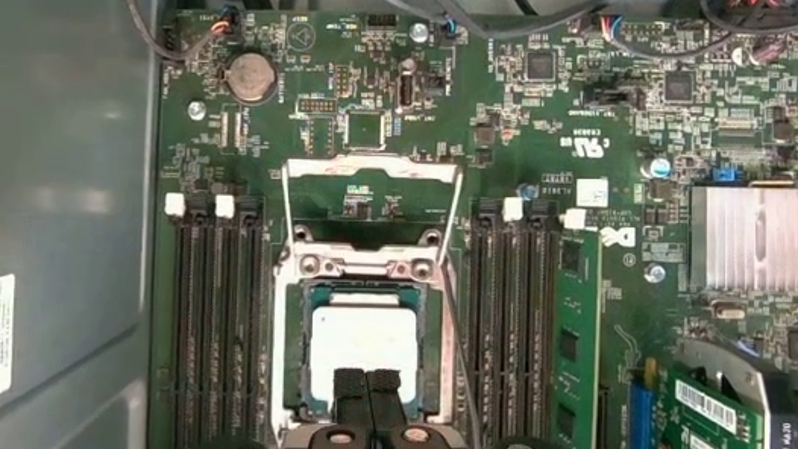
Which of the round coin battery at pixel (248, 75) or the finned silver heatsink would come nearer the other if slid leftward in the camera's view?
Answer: The finned silver heatsink.
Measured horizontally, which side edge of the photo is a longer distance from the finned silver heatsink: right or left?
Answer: Left.
